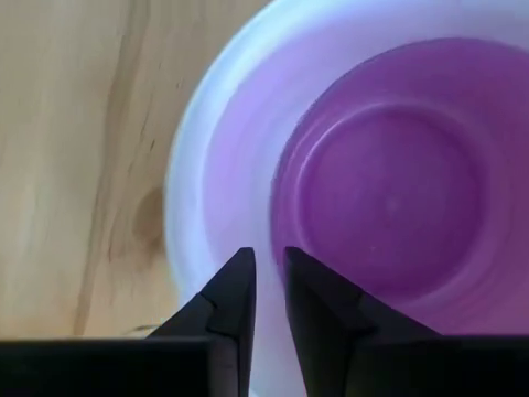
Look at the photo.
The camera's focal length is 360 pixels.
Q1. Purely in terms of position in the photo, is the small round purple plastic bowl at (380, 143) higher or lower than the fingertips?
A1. higher

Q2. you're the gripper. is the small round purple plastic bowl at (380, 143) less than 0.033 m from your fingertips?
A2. no

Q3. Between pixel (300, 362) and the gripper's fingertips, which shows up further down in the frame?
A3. pixel (300, 362)

